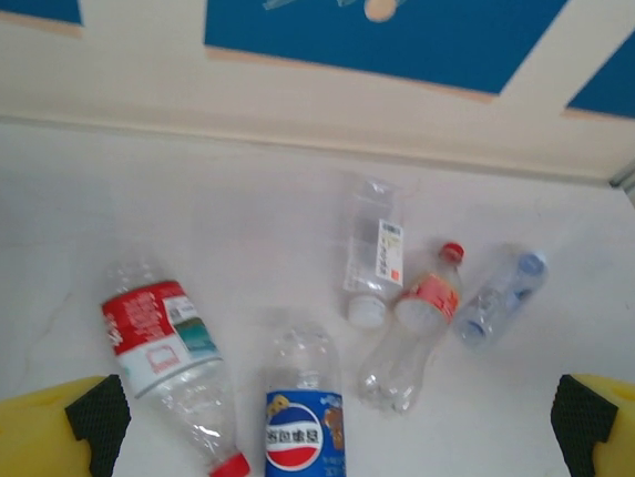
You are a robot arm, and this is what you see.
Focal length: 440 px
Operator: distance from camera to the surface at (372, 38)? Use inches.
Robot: about 20.5 in
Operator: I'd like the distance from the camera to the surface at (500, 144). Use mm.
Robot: about 714 mm
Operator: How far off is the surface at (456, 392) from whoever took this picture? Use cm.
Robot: about 48.7 cm
